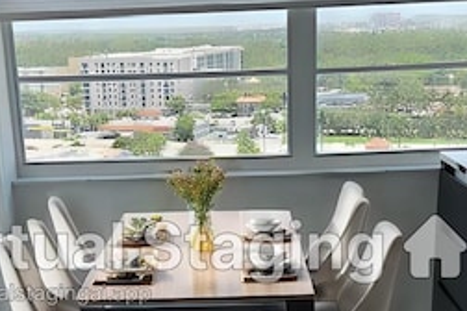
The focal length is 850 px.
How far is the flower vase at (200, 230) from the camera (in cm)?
373.4
